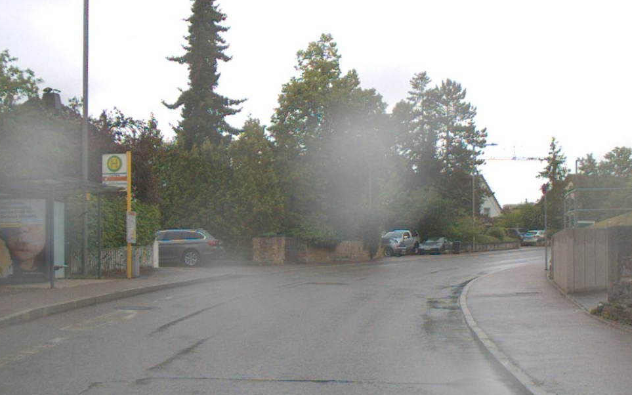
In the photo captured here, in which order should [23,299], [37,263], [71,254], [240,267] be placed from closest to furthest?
[23,299] < [37,263] < [71,254] < [240,267]

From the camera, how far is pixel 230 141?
181 feet

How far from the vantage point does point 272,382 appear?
11046 mm

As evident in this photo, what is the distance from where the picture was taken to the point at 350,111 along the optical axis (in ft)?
184

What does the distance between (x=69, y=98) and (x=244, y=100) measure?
76.3 feet

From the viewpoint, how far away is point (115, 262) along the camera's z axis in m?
32.3

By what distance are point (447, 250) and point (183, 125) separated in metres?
30.7

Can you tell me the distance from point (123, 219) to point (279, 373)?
21.1 meters

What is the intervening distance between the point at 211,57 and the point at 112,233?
80.7 feet

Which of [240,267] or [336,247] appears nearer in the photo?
[240,267]

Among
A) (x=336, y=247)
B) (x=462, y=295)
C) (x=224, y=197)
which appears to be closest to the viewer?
(x=462, y=295)

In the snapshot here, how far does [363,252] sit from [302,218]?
8516 mm

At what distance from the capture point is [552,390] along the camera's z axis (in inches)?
401

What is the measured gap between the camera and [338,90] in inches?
2154

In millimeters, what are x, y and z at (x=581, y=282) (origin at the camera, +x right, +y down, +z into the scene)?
(6278, 1921, 25268)

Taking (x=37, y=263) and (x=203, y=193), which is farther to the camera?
(x=203, y=193)

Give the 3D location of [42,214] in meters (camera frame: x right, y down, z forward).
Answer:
(-6.17, 0.38, 23.73)

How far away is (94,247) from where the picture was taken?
30628mm

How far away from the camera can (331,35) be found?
57.4 meters

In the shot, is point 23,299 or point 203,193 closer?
point 23,299

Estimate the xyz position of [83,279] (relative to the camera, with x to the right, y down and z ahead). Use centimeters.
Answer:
(-606, 203, 2729)

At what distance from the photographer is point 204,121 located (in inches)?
2091

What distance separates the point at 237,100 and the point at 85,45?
26482 mm
